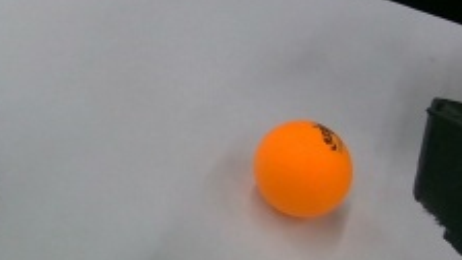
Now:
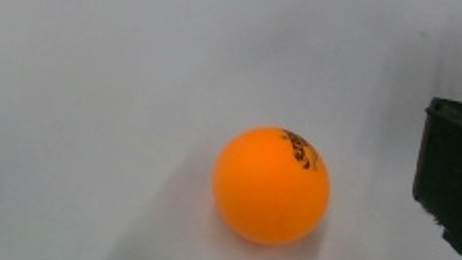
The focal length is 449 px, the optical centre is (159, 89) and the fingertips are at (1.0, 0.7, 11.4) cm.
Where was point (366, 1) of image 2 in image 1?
[379, 29]
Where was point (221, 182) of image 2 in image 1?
[261, 165]
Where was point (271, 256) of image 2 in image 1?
[304, 228]
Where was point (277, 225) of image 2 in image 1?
[309, 201]
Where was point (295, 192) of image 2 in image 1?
[324, 172]
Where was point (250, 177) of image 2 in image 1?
[287, 157]
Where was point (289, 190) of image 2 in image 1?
[319, 170]
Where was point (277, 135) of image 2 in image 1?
[308, 125]
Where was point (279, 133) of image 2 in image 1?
[310, 123]
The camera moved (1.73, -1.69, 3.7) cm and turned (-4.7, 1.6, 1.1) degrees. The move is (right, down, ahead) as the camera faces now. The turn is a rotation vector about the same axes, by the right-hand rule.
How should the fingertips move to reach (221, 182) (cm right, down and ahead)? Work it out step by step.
Match in image 1: (261, 165)
Lens distortion: small
Corrected for the turn = (261, 165) rotated by (4.7, -1.6, -1.1) degrees = (248, 125)
Parallax in y = 125 - 182 = -57 px
Pixels from centre = 125 - 89 = 36 px
Depth = (focal length · move down - pixels from centre · move ahead) / parallax = (449 · (-1.69) - 36 · 3.7) / (-57) = (-758.81 - 133.2) / (-57) = -892.01 / (-57) = 15.6 cm
Right of the camera = (x - centre x) · depth / focal length = (221 - 159) · 15.6 / 449 = 2.2 cm
Down from the camera = (y - centre y) · depth / focal length = (182 - 89) · 15.6 / 449 = 3.2 cm
Offset = (right, down, depth) - fingertips = (2.2, 3.2, 15.6) - (1.0, 0.7, 11.4) = (1.2, 2.5, 4.2) cm
Is that point where the fingertips would close? no
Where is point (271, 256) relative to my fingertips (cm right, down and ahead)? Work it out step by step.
Match in image 1: (304, 228)
Lens distortion: small
Corrected for the turn = (304, 228) rotated by (4.7, -1.6, -1.1) degrees = (290, 185)
Parallax in y = 185 - 256 = -71 px
Pixels from centre = 185 - 89 = 96 px
Depth = (focal length · move down - pixels from centre · move ahead) / parallax = (449 · (-1.69) - 96 · 3.7) / (-71) = (-758.81 - 355.2) / (-71) = -1114.01 / (-71) = 15.7 cm
Right of the camera = (x - centre x) · depth / focal length = (271 - 159) · 15.7 / 449 = 3.9 cm
Down from the camera = (y - centre y) · depth / focal length = (256 - 89) · 15.7 / 449 = 5.8 cm
Offset = (right, down, depth) - fingertips = (3.9, 5.8, 15.7) - (1.0, 0.7, 11.4) = (2.9, 5.1, 4.3) cm
Is that point where the fingertips would close? no
